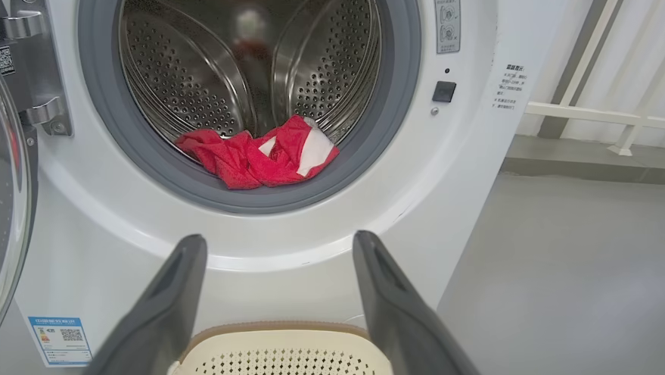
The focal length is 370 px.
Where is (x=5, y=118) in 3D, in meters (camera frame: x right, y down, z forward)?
(-0.186, -0.040, 0.189)

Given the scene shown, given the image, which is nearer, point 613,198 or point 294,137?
point 294,137

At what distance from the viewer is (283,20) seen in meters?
0.652

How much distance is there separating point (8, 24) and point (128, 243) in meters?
0.252

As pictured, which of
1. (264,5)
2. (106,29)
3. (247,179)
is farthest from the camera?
(264,5)

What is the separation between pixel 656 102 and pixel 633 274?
0.898 m

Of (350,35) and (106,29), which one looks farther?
(350,35)

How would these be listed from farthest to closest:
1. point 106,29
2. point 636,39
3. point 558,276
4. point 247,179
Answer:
point 636,39, point 558,276, point 247,179, point 106,29

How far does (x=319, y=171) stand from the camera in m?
0.480

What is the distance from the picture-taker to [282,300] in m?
0.519

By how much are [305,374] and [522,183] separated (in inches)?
48.50

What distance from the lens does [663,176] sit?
157.2cm

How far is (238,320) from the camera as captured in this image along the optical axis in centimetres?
52.2

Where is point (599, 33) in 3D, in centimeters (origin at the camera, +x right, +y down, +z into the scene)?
(98.4, -56.8, 146.0)

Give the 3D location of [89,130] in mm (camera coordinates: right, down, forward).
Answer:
(-259, -61, 367)

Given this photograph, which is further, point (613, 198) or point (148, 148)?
point (613, 198)

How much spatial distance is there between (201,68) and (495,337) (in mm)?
799

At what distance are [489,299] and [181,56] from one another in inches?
33.25

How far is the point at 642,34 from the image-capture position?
56.54 inches

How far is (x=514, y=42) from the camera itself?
40.4cm

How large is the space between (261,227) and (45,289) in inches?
11.57

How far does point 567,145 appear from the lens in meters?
1.713

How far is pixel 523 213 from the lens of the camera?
1.277 metres
